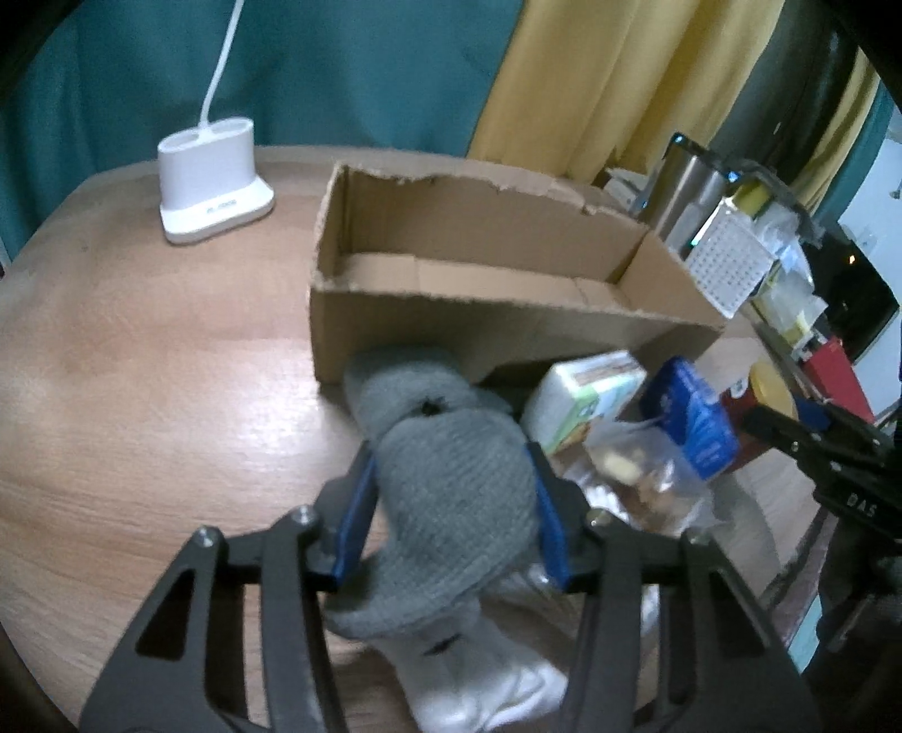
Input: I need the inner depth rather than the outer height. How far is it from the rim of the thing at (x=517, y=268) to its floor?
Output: 6.5 centimetres.
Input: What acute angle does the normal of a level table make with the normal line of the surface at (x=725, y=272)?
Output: 87 deg.
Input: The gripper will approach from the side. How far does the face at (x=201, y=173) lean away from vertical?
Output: 1 deg.
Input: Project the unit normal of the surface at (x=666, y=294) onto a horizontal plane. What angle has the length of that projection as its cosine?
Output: 1 deg.
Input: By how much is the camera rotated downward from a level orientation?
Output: 50 deg.
